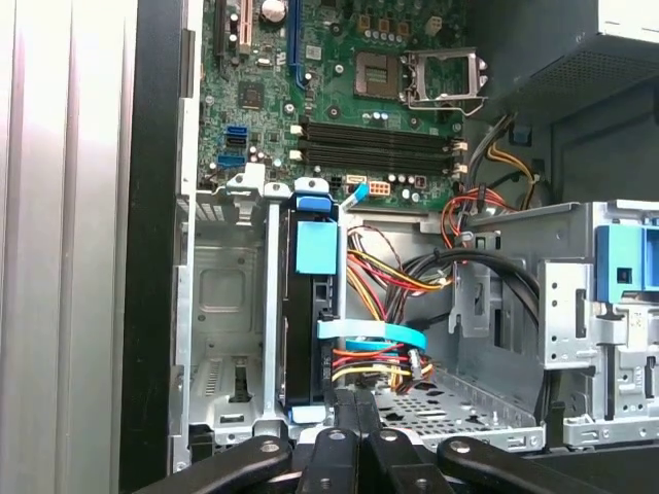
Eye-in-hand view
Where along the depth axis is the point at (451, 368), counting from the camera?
388 millimetres.
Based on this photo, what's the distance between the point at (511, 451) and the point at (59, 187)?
366 millimetres.
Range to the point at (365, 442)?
117 millimetres.
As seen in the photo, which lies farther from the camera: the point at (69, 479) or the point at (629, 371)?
The point at (69, 479).
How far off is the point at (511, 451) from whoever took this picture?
216 millimetres.
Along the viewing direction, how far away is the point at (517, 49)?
320 millimetres.
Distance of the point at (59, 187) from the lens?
321 millimetres.
